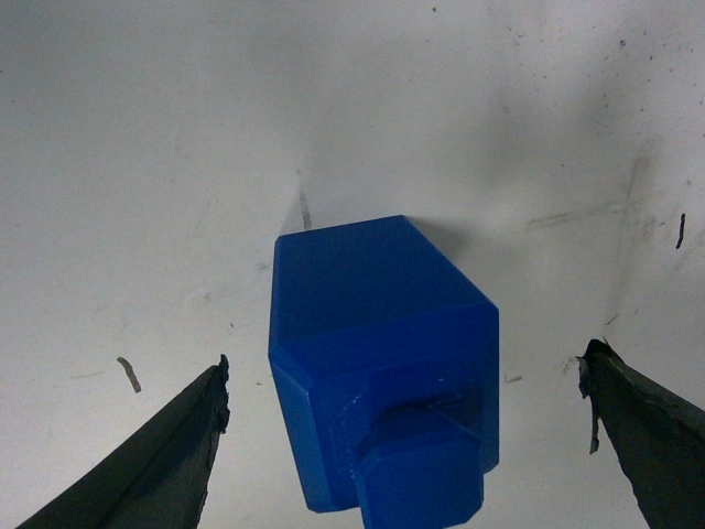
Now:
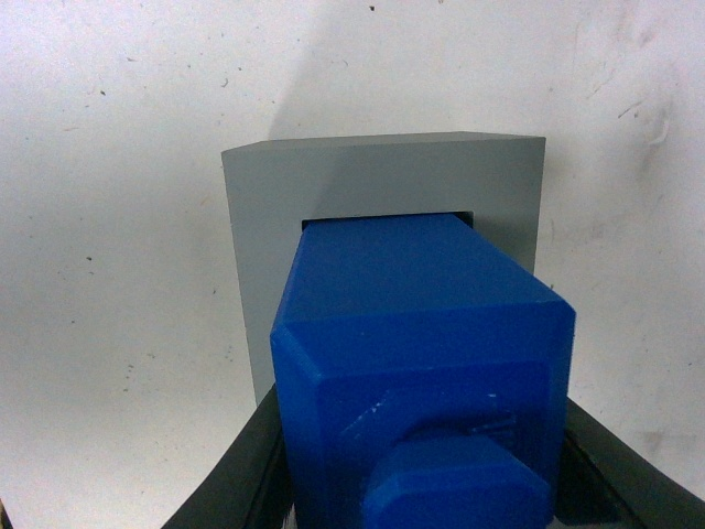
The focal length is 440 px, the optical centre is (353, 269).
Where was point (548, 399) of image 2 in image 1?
on the gripper
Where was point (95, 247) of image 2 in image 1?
out of view
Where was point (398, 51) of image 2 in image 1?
out of view
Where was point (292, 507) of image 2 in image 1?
on the gripper
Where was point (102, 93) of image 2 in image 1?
out of view
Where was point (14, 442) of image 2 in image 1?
out of view
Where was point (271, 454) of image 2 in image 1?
on the gripper
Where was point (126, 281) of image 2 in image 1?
out of view
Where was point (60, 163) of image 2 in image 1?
out of view
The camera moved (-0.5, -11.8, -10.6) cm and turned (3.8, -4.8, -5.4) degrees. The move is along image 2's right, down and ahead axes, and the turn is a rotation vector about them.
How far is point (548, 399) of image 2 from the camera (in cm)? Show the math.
In image 1: it moves with the camera, so can't triangulate
Depth ≈ 6.5 cm
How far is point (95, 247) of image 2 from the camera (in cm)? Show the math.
In image 1: out of view, so can't triangulate
Depth ≈ 20.2 cm
